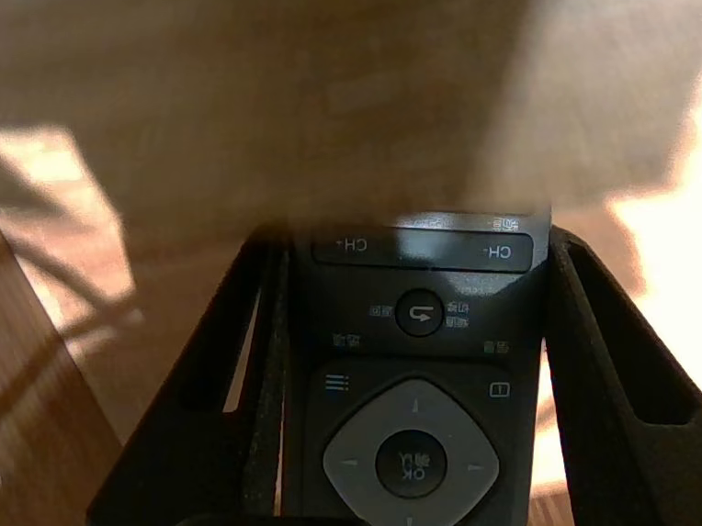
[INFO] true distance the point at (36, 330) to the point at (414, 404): 4.5 inches
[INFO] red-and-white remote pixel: no red-and-white remote in this image
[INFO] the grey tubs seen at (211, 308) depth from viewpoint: not visible
